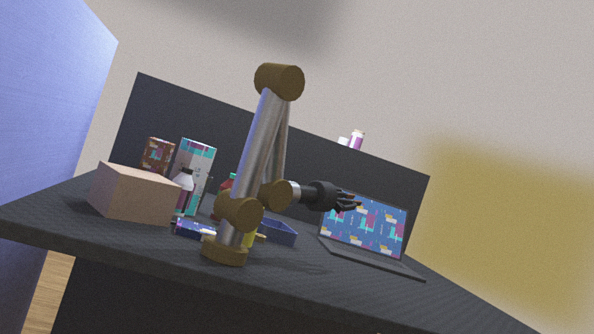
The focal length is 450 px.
From the lens, pixel column 126, row 193 is about 93.7 cm away.
From the lens, the laptop @ column 368, row 235 is about 164.4 cm away.
From the lens, the tray @ column 277, row 233 is about 125.9 cm away.
From the lens, the box @ column 133, row 195 is about 94.8 cm away.
From the lens, pixel column 351, row 205 is about 111.3 cm away.
From the lens, pixel column 172, row 183 is about 103.3 cm away.
Between the box @ column 133, row 195 and the tray @ column 277, row 233, the distance is 44.5 cm.
Of pixel column 365, row 238 and pixel column 170, row 199, the more remote from the camera is pixel column 365, row 238.
